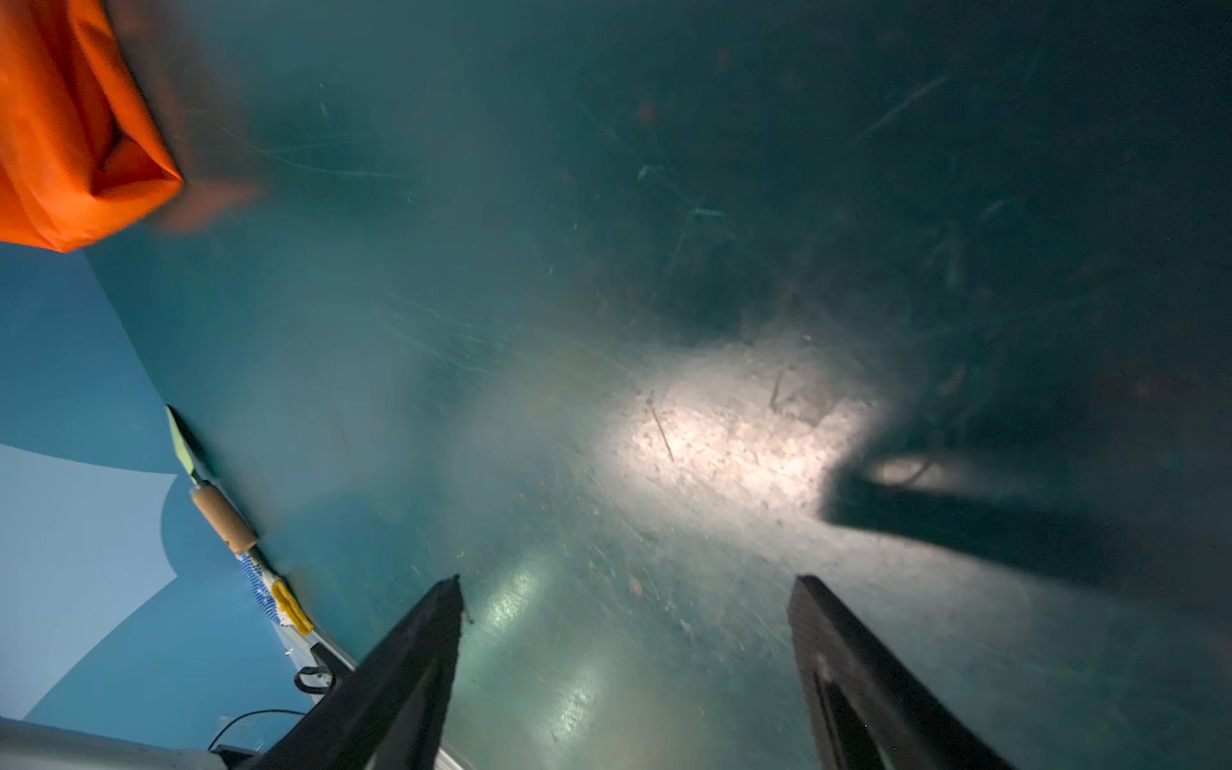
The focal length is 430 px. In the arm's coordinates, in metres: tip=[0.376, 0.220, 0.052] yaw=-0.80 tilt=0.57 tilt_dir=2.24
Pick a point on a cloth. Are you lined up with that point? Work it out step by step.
Cloth: pixel (109, 164)
Going straight down, the gripper lands at: (684, 501)
Gap right in the picture ≈ -0.366 m
Gap up in the picture ≈ 0.081 m
Picture right, in the arm's axes = (cos(yaw), sin(yaw)) = (cos(-0.80), sin(-0.80)) = (0.697, -0.717)
Picture up, in the arm's axes = (-sin(yaw), cos(yaw)) = (0.717, 0.697)
Move = gap right × picture right + gap up × picture up = -0.366 × (0.697, -0.717) + 0.081 × (0.717, 0.697) = (-0.197, 0.319) m
Goal = tip + move = (0.376, 0.220) + (-0.197, 0.319) = (0.179, 0.539) m
Length of the move = √((-0.197)² + 0.319²) = 0.375 m
Lined up (within 0.02 m)? 0.375 ≥ 0.02, so no
